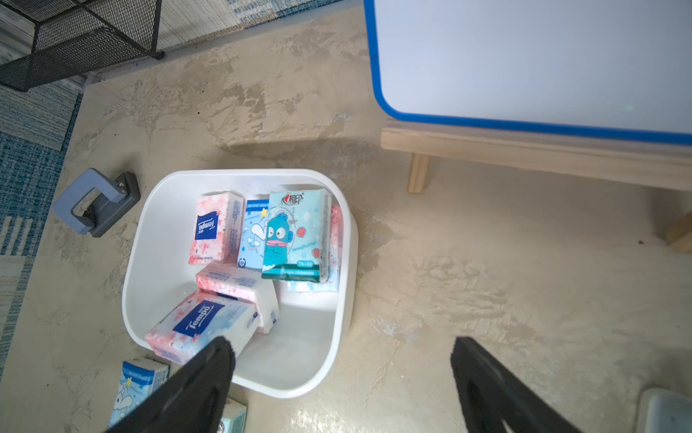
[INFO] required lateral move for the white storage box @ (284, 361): left
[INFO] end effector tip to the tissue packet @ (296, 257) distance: 114 millimeters
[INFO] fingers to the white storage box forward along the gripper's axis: 72 millimeters
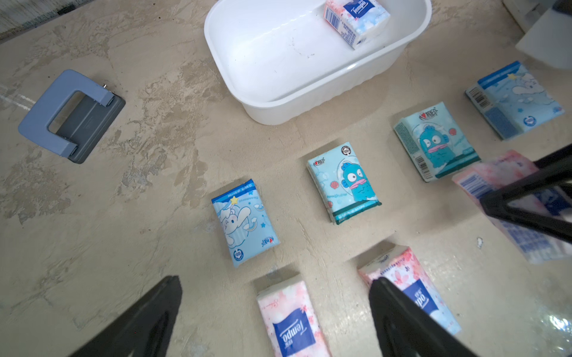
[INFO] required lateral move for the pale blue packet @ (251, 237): left
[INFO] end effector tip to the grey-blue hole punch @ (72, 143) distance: 323 millimeters
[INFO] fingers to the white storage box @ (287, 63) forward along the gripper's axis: 256 millimeters
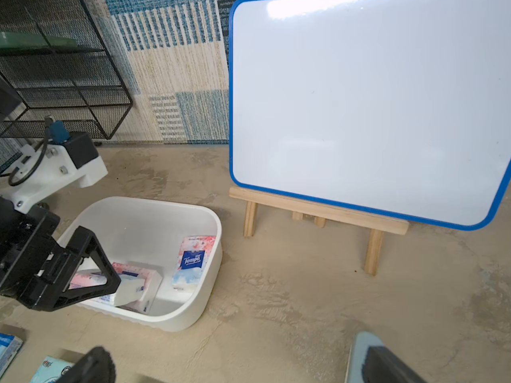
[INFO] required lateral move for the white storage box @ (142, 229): left
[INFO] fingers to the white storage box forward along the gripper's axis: 346 millimeters
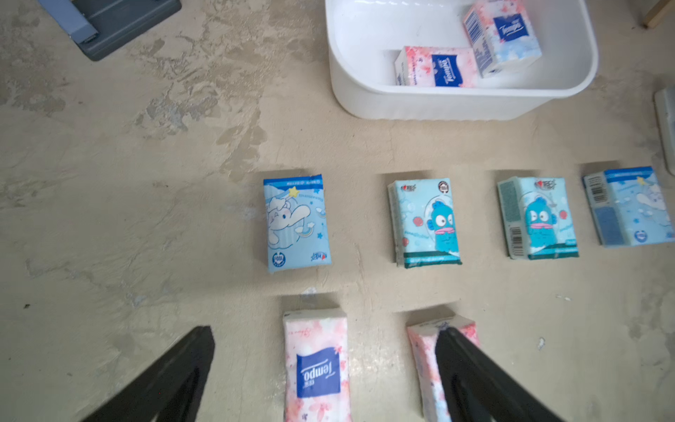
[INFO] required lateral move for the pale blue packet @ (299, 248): left
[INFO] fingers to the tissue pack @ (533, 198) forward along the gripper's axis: 133 millimeters
